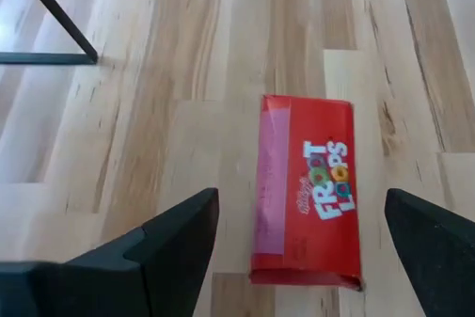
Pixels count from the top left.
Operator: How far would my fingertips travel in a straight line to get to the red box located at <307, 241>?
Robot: 1.4 cm
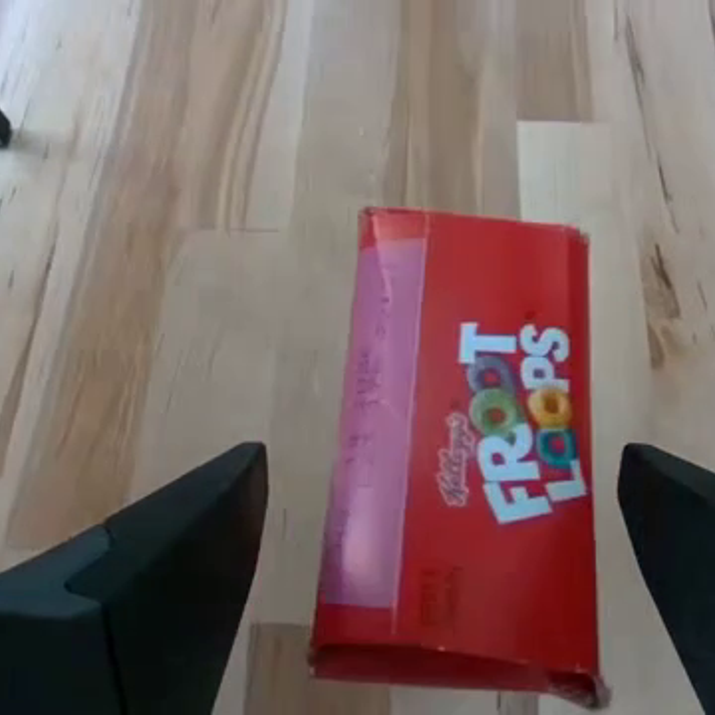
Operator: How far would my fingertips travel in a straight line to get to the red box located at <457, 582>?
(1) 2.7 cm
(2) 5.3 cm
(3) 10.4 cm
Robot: (1) 2.7 cm
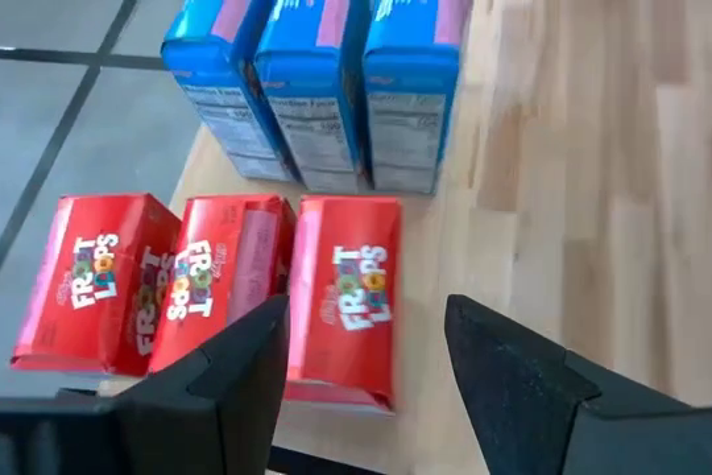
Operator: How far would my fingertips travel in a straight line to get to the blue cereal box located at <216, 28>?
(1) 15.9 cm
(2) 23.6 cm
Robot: (1) 15.9 cm
